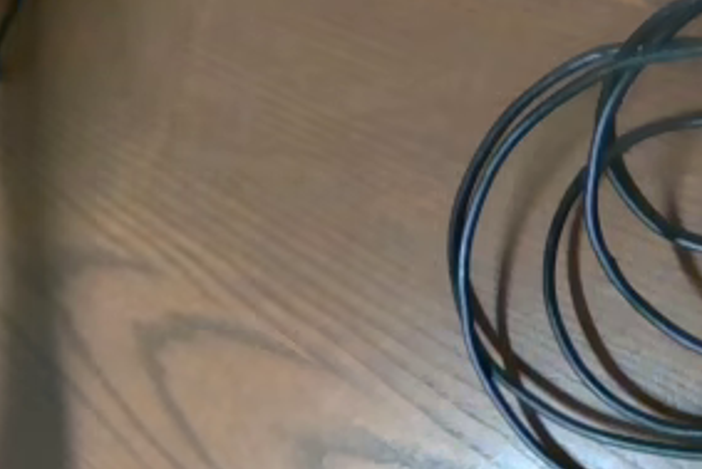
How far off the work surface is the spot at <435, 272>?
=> 0.0 centimetres
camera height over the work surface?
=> 29.1 centimetres
